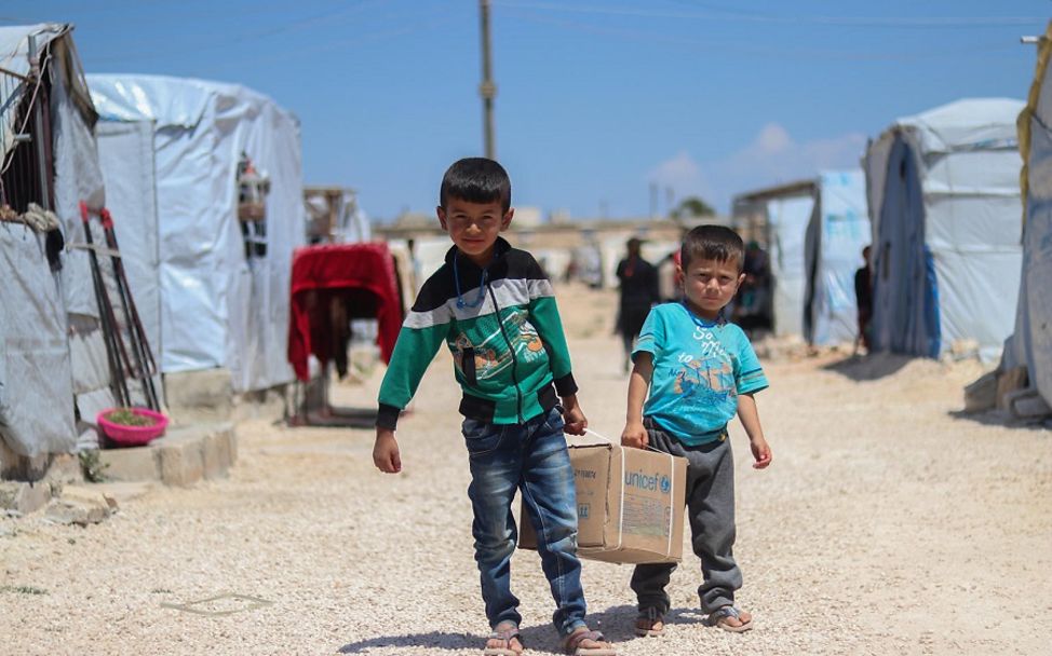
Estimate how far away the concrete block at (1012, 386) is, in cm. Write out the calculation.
Opposite edges: (1007, 369), (1007, 408)
Physical span ≈ 31.4 cm
Span in the image = 408 - 369 = 39 px
Focal length ≈ 1180 px
Depth = focal length * physical span / span in the image = 1180 * 31.4 / 39 = 950.1 cm
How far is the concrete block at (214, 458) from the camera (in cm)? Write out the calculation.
Opposite edges: (213, 433), (218, 477)
Physical span ≈ 31.7 cm
Span in the image = sqrt((218 - 213)^2 + (477 - 433)^2) = 44 px
Depth = focal length * physical span / span in the image = 1180 * 31.7 / 44 = 850.1 cm
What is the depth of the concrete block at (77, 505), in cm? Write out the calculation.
Opposite edges: (48, 503), (117, 510)
Physical span ≈ 37.2 cm
Span in the image = sqrt((117 - 48)^2 + (510 - 503)^2) = 69 px
Depth = focal length * physical span / span in the image = 1180 * 37.2 / 69 = 636.2 cm
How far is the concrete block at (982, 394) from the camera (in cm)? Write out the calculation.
Opposite edges: (984, 373), (984, 412)
Physical span ≈ 31.9 cm
Span in the image = 412 - 373 = 39 px
Depth = focal length * physical span / span in the image = 1180 * 31.9 / 39 = 965.2 cm
